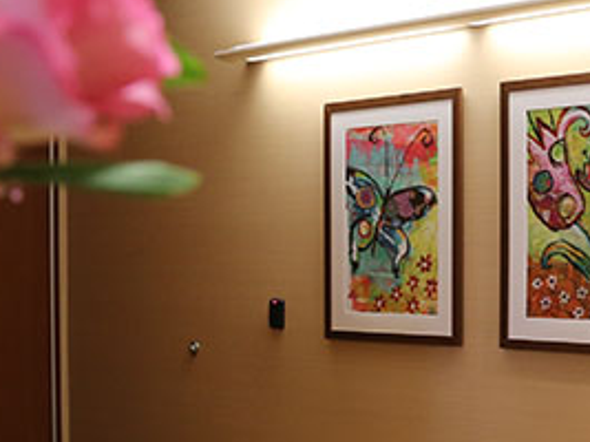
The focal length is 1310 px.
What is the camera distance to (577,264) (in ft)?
13.3

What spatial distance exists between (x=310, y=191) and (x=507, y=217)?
971 mm

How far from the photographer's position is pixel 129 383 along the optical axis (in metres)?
5.72

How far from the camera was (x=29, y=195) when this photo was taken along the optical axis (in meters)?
5.86

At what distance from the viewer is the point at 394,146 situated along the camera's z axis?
465 centimetres

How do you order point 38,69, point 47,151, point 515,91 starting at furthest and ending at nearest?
point 47,151 > point 515,91 > point 38,69

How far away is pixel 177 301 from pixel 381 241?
118 centimetres

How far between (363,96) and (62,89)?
14.6 ft

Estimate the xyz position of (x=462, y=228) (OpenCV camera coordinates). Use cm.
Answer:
(57, 3, 443)

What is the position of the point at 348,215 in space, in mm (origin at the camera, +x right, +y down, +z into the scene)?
(197, -19, 4820)

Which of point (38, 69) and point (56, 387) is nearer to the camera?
point (38, 69)

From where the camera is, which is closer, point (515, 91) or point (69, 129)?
point (69, 129)

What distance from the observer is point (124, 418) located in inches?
226

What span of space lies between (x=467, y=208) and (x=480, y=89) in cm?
40

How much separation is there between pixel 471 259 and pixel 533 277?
0.28 m

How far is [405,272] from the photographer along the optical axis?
461cm

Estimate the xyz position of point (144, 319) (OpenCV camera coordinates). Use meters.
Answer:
(-0.64, 0.43, 5.68)

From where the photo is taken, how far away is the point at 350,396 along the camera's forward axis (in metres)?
4.80

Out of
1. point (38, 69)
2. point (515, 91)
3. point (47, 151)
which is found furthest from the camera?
point (47, 151)

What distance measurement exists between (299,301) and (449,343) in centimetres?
76

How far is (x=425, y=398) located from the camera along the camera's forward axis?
179 inches

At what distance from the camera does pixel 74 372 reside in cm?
599

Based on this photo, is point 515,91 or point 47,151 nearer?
point 515,91
